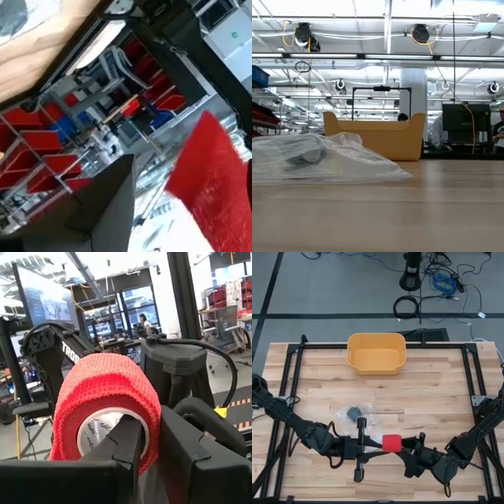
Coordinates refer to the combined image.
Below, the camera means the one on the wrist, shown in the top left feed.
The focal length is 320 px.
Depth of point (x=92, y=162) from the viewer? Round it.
362 cm

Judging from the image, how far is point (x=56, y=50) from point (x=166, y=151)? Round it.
508 cm

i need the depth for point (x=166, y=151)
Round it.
563 cm

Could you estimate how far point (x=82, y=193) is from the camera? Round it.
8 cm

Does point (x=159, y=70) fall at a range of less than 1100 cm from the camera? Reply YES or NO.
YES

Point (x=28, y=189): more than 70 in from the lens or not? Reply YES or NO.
YES

